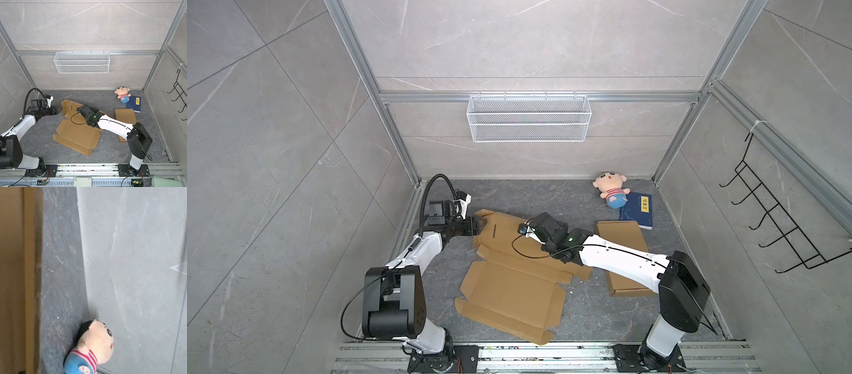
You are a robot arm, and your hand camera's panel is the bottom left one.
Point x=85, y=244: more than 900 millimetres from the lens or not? No.
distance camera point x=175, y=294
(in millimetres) 495 millimetres.
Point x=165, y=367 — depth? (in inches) 23.9 inches.
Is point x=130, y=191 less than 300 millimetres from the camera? No.
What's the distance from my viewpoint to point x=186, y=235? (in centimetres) 43.2 centimetres.
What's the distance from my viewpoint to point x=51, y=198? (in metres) 0.322 metres.
